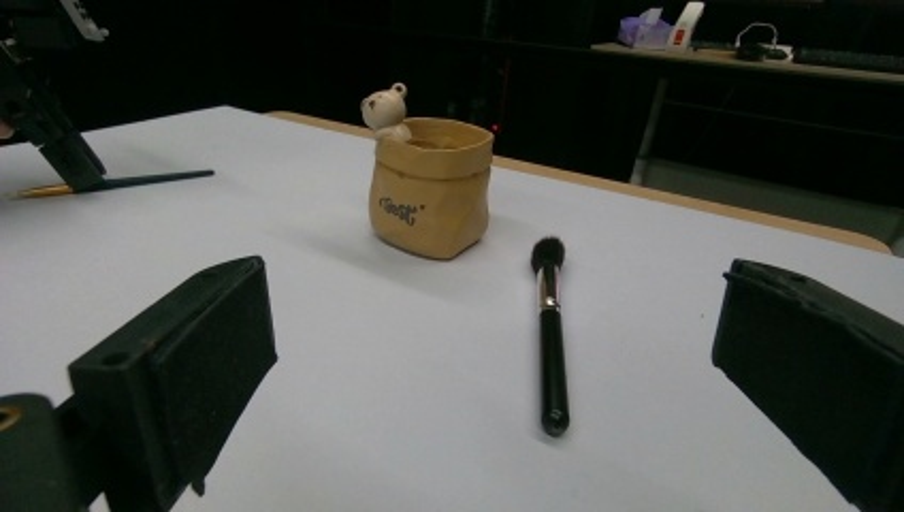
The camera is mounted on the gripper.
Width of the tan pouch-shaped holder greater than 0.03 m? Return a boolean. True
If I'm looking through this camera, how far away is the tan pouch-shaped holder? 0.280 m.
